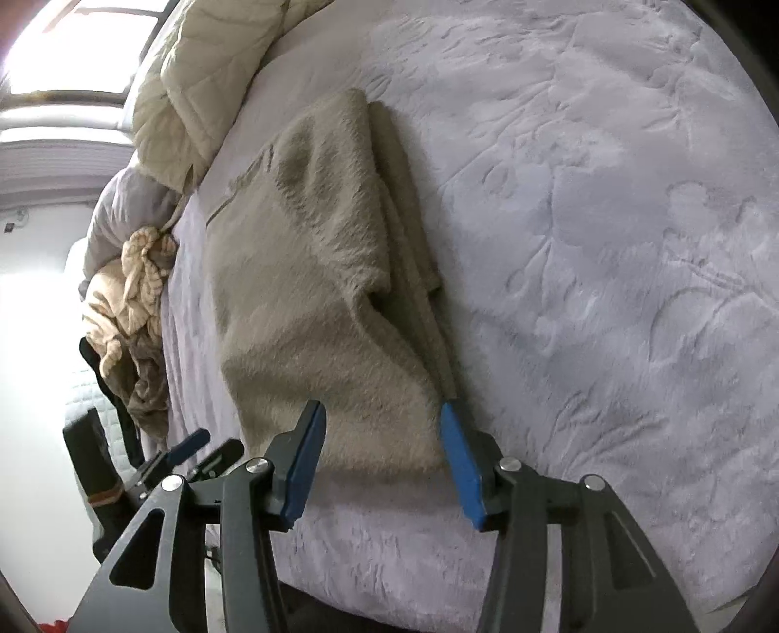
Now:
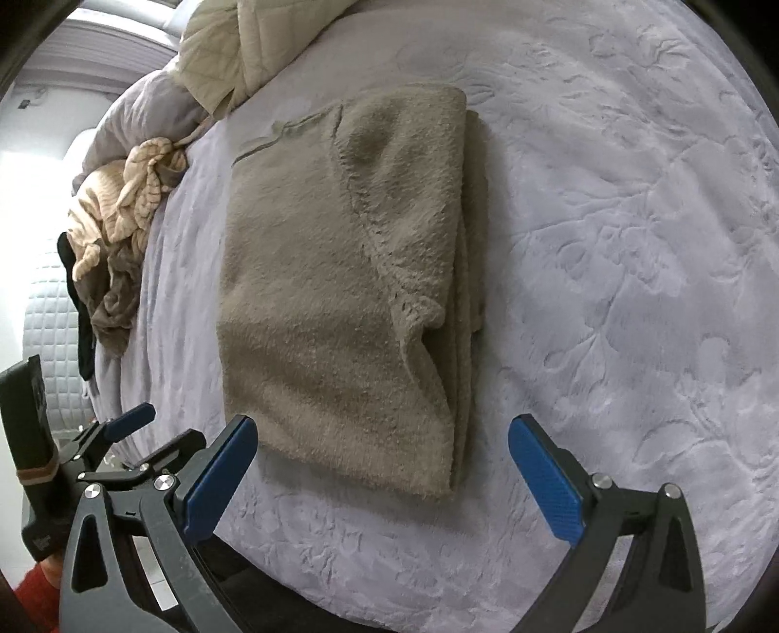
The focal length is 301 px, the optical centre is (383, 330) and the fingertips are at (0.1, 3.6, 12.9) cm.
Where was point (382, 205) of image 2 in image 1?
[317, 209]
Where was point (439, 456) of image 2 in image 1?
[427, 420]
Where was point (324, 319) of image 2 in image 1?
[296, 326]
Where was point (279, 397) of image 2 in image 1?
[283, 414]
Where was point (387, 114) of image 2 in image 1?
[303, 134]
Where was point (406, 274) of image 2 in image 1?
[343, 254]
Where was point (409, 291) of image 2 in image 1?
[347, 267]
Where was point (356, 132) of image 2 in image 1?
[282, 159]
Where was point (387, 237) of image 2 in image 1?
[324, 233]
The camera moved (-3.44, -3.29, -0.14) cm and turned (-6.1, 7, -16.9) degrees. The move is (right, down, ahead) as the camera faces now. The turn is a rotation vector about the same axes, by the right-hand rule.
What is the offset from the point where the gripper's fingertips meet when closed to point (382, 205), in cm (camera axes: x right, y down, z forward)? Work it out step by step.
Same point in image 1: (317, 209)
Lens distortion: small
Corrected for the turn = (317, 209) rotated by (6.1, -7, 16.9) degrees = (320, 145)
Shift in x = 320 - 382 = -62 px
Pixels from centre = 320 - 383 = -63 px
Depth = (focal length * move right - pixels from centre * move ahead) / shift = (301 * (-3.44) - (-63) * (-0.14)) / (-62) = (-1035.44 - 8.82) / (-62) = -1044.26 / (-62) = 16.8 cm
Right of the camera: about -0.1 cm
Down from the camera: about -7.5 cm
Offset = (right, down, depth) - fingertips = (-0.1, -7.5, 16.8) - (0.1, 3.6, 12.9) = (-0.2, -11.1, 3.9) cm
Would closing now pinch that exact spot? no
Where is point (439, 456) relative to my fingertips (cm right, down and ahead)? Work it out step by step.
Same point in image 1: (427, 420)
Lens distortion: small
Corrected for the turn = (427, 420) rotated by (6.1, -7, 16.9) degrees = (367, 389)
Shift in x = 367 - 439 = -72 px
Pixels from centre = 367 - 383 = -16 px
Depth = (focal length * move right - pixels from centre * move ahead) / shift = (301 * (-3.44) - (-16) * (-0.14)) / (-72) = (-1035.44 - 2.24) / (-72) = -1037.68 / (-72) = 14.4 cm
Right of the camera: about 2.9 cm
Down from the camera: about 6.5 cm
Offset = (right, down, depth) - fingertips = (2.9, 6.5, 14.4) - (0.1, 3.6, 12.9) = (2.8, 2.9, 1.5) cm
Would closing now pinch that exact spot? no
